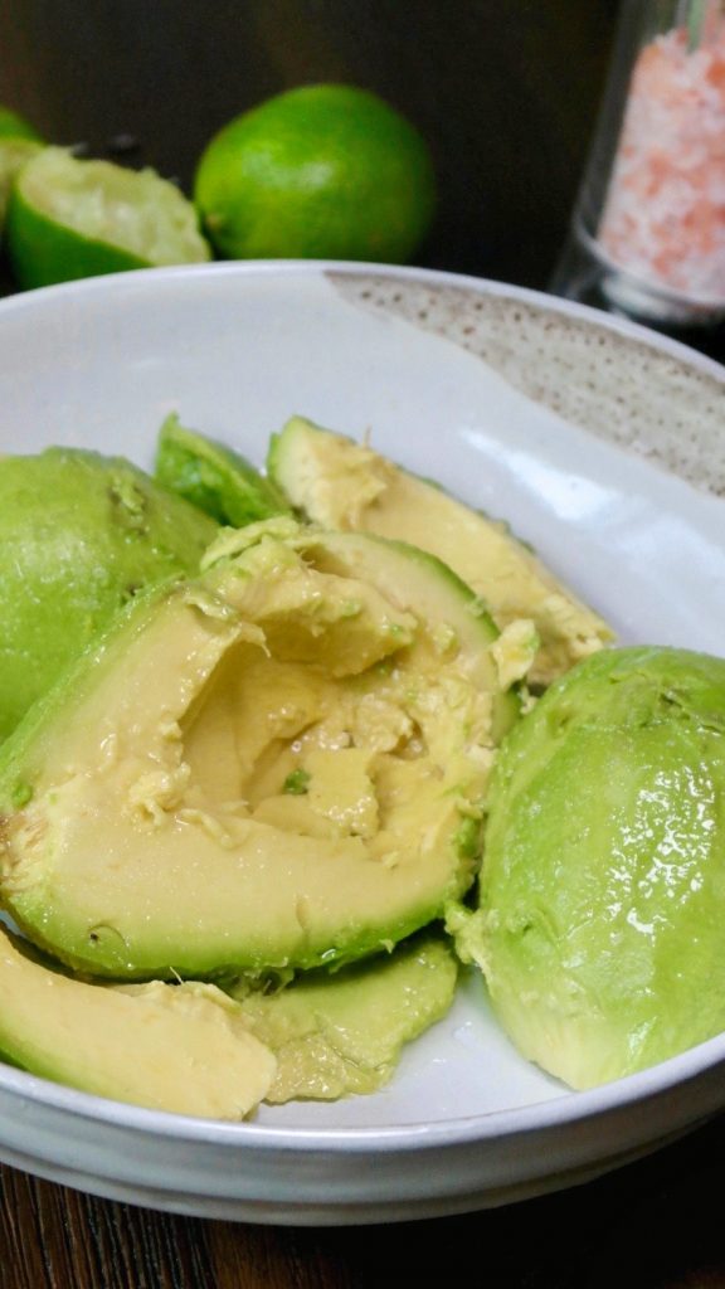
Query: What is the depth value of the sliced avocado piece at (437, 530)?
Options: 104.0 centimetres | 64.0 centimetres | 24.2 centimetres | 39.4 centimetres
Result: 39.4 centimetres
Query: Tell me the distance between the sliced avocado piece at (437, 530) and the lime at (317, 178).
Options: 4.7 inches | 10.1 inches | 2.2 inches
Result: 4.7 inches
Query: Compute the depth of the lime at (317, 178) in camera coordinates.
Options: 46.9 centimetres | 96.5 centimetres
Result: 46.9 centimetres
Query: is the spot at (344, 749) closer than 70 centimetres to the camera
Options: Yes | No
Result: Yes
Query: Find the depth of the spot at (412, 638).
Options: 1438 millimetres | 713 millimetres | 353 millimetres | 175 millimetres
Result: 353 millimetres
